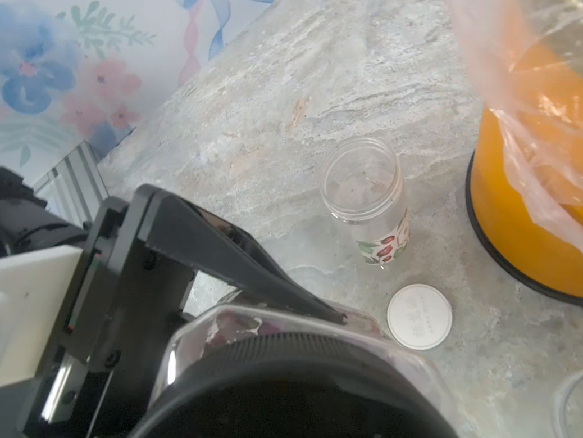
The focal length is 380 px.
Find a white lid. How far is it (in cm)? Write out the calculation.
Pixel: (419, 316)
Endpoints: (419, 283), (419, 350)
Apparent size = 350 − 283 = 67 px
True size ≈ 6.7 cm
Distance = focal length × true size / apparent size = 380 × 6.7 / 67 = 38.0 cm
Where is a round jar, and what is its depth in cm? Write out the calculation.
Pixel: (364, 190)
Endpoints: (340, 222), (403, 174)
Apparent size = √((403 − 340)² + (222 − 174)²) = 79 px
True size ≈ 5.7 cm
Distance = focal length × true size / apparent size = 380 × 5.7 / 79 = 27.4 cm
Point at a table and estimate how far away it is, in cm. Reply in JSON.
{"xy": [309, 72], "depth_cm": 54.8}
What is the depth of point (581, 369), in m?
0.343
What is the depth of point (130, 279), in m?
0.152
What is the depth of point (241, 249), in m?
0.157
